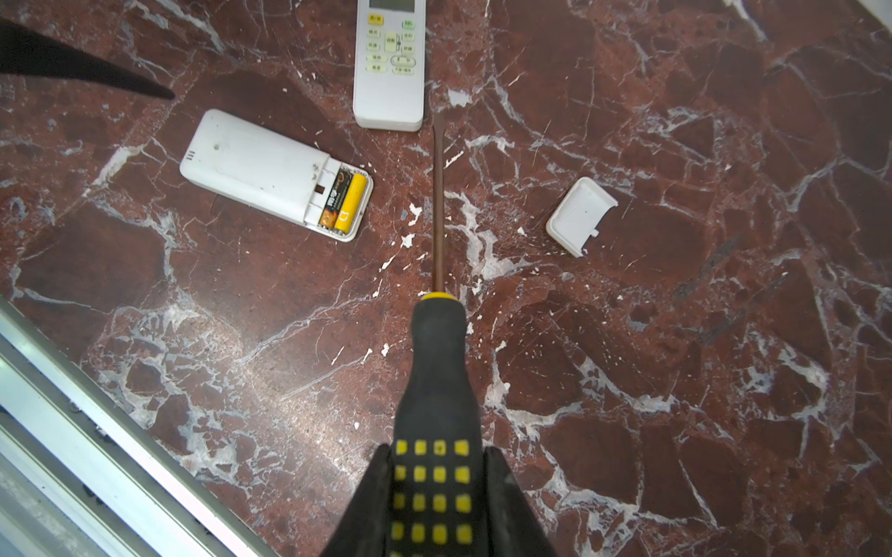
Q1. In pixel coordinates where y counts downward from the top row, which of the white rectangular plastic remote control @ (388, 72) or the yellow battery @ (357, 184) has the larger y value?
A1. the yellow battery

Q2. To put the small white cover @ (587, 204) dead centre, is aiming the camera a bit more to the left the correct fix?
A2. no

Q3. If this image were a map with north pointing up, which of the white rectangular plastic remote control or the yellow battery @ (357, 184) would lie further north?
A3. the white rectangular plastic remote control

